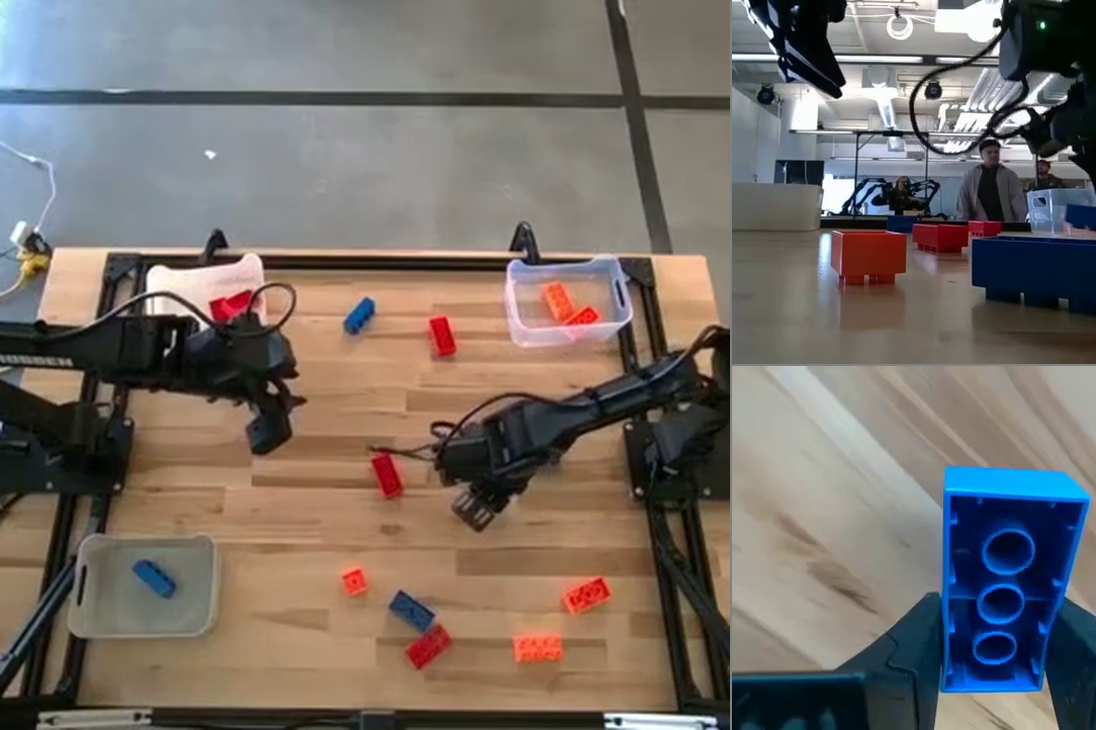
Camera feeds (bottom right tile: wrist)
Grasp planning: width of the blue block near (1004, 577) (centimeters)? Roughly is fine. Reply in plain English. 3 centimeters or so.
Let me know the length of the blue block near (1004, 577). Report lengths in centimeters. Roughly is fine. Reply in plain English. Somewhere around 7 centimeters.
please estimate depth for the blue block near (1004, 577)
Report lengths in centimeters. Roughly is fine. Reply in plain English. Roughly 8 centimeters from the viewpoint.
